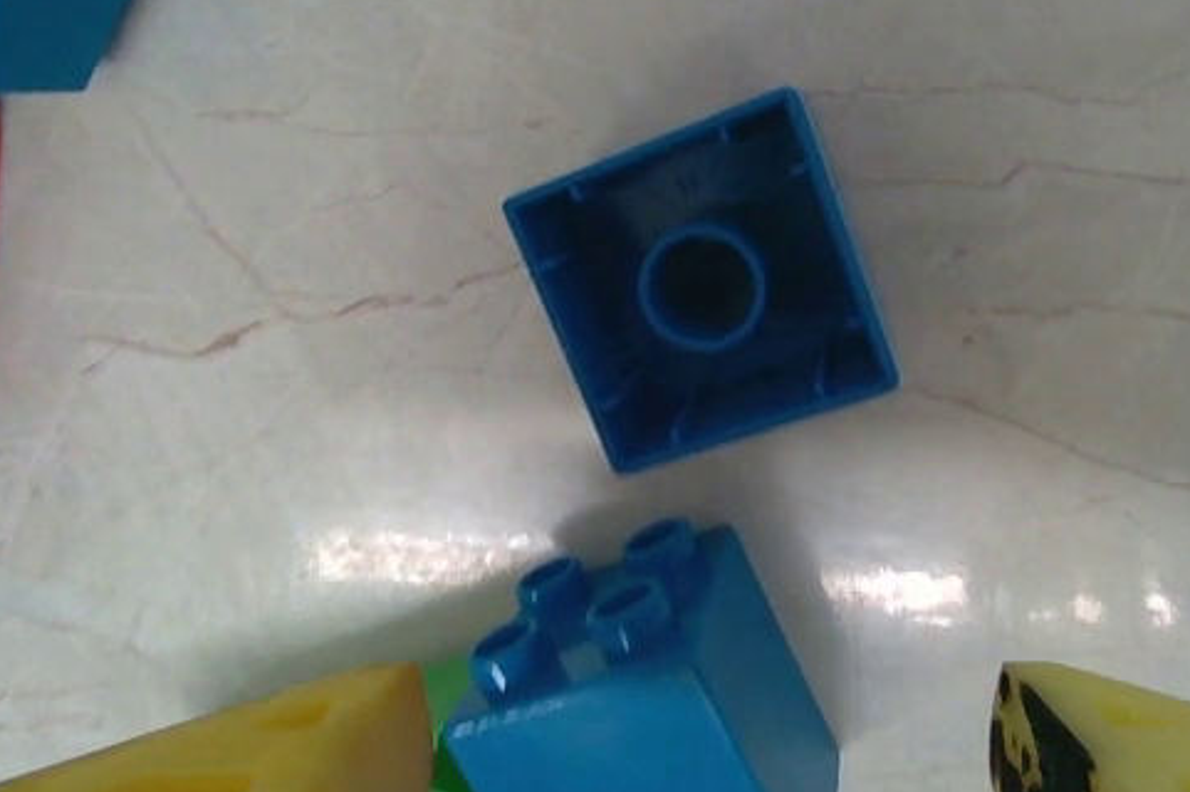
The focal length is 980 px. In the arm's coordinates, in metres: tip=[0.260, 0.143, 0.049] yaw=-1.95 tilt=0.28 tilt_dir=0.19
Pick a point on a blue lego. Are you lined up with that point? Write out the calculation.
Blue lego: at (644, 743)
Going straight down, the gripper lands at: (724, 654)
Gap right in the image ≈ -0.008 m
Gap up in the image ≈ -0.009 m
Image right, in the arm's axes = (cos(yaw), sin(yaw)) = (cos(-1.95), sin(-1.95)) = (-0.370, -0.929)
Image up, in the arm's axes = (-sin(yaw), cos(yaw)) = (0.929, -0.370)
Move = gap right × image right + gap up × image up = -0.008 × (-0.370, -0.929) + (-0.009) × (0.929, -0.370) = (-0.005, 0.011) m
New position = tip + move = (0.260, 0.143) + (-0.005, 0.011) = (0.255, 0.154) m
Distance to move = √((-0.005)² + 0.011²) = 0.012 m
Lined up (within 0.02 m)? 0.012 < 0.02, so yes
